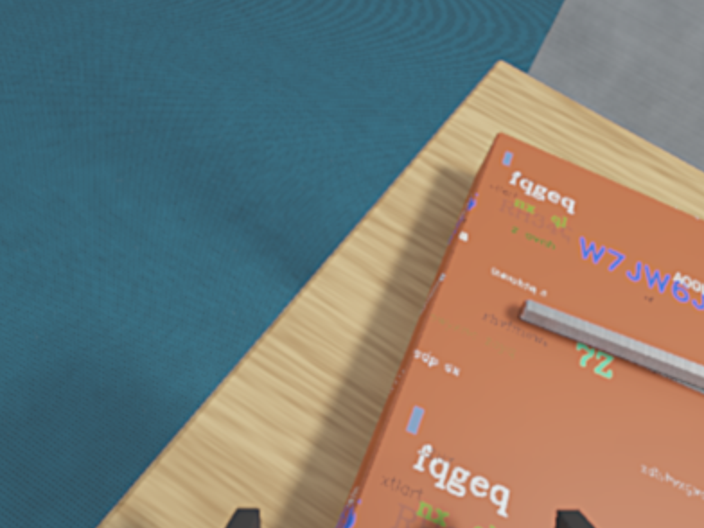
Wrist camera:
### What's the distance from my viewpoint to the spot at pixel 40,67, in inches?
61.2 inches

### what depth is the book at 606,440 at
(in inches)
5.3 inches

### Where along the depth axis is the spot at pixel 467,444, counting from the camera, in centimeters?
12.8 centimeters

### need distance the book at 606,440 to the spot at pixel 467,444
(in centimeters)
4.4 centimeters

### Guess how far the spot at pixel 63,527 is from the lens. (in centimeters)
87.7 centimeters

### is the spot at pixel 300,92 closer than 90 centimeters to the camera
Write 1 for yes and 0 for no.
0

